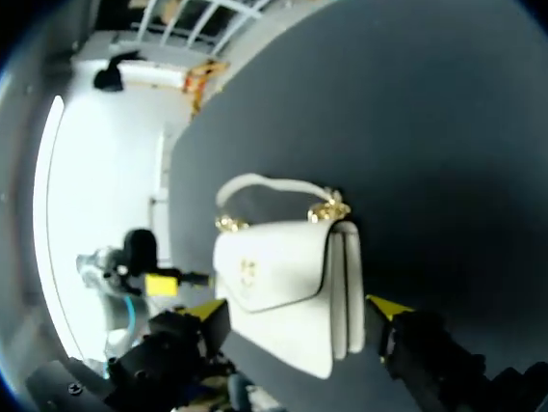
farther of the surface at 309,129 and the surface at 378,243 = The surface at 309,129
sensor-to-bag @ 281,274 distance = 16.2 cm
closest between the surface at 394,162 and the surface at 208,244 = The surface at 394,162
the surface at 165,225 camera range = 221.3 cm
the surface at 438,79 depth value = 10.5 cm
